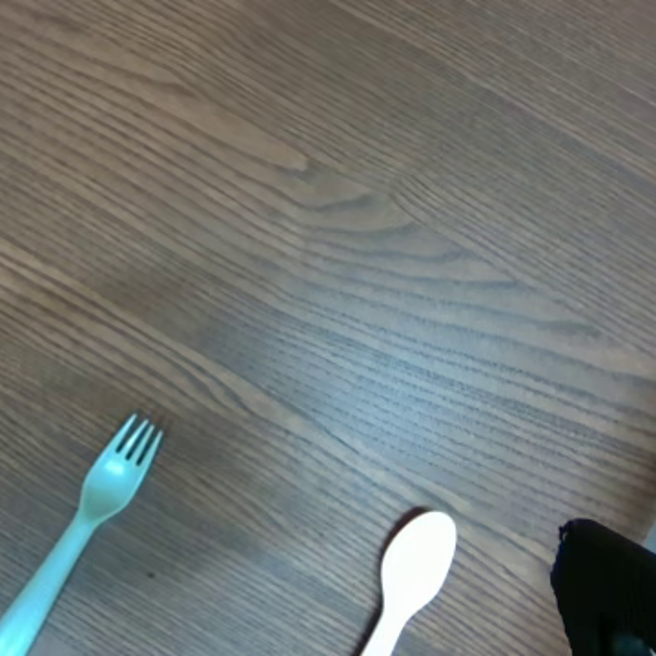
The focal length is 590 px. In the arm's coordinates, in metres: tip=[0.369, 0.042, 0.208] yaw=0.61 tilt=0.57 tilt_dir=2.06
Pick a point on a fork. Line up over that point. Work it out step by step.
Fork: at (119, 467)
Spot straight below the gripper: (235, 439)
Error right in the picture ≈ -0.059 m
Error up in the picture ≈ -0.014 m
Picture right, in the arm's axes = (cos(yaw), sin(yaw)) = (cos(0.61), sin(0.61)) = (0.820, 0.573)
Picture up, in the arm's axes = (-sin(yaw), cos(yaw)) = (-0.573, 0.820)
Move = error right · picture right + error up · picture up = -0.059 · (0.820, 0.573) + (-0.014) · (-0.573, 0.820) = (-0.040, -0.045) m
New position = tip + move = (0.369, 0.042) + (-0.040, -0.045) = (0.329, -0.003) m
Length of the move = √((-0.040)² + (-0.045)²) = 0.060 m
Lined up to begin with (within 0.02 m)? 0.060 ≥ 0.02, so no
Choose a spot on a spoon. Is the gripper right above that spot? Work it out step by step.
Spoon: at (420, 553)
Spot straight below the gripper: (235, 439)
Error right in the picture ≈ 0.096 m
Error up in the picture ≈ -0.057 m
Picture right, in the arm's axes = (cos(yaw), sin(yaw)) = (cos(0.61), sin(0.61)) = (0.820, 0.573)
Picture up, in the arm's axes = (-sin(yaw), cos(yaw)) = (-0.573, 0.820)
Move = error right · picture right + error up · picture up = 0.096 · (0.820, 0.573) + (-0.057) · (-0.573, 0.820) = (0.111, 0.008) m
New position = tip + move = (0.369, 0.042) + (0.111, 0.008) = (0.480, 0.050) m
Length of the move = √(0.111² + 0.008²) = 0.111 m
Lined up (within 0.02 m)? 0.111 ≥ 0.02, so no
